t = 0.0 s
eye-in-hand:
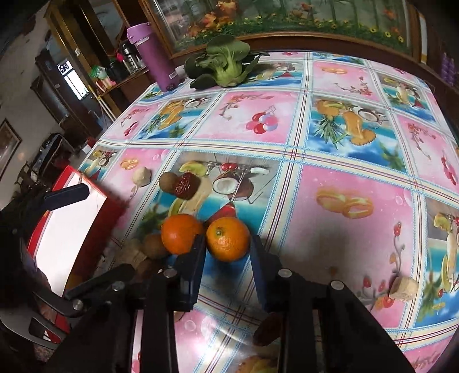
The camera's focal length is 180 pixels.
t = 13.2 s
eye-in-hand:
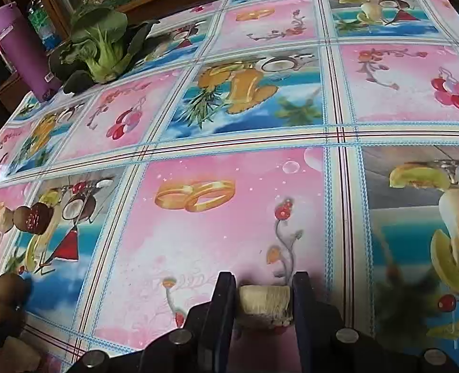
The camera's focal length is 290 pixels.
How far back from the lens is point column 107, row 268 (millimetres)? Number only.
163

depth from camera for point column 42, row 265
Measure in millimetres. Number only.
185

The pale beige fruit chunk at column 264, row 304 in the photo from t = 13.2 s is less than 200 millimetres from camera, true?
yep

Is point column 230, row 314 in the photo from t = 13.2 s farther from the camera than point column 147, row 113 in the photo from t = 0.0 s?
nope

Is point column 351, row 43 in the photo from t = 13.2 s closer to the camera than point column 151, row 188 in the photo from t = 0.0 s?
nope

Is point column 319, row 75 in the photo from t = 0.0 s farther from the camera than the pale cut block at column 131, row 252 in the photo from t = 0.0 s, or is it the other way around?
point column 319, row 75 in the photo from t = 0.0 s

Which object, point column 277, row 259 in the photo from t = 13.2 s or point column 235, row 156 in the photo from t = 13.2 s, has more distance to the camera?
point column 235, row 156 in the photo from t = 13.2 s

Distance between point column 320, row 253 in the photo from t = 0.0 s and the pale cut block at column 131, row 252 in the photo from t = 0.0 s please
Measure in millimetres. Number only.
149

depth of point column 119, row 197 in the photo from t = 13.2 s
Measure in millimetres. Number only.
199

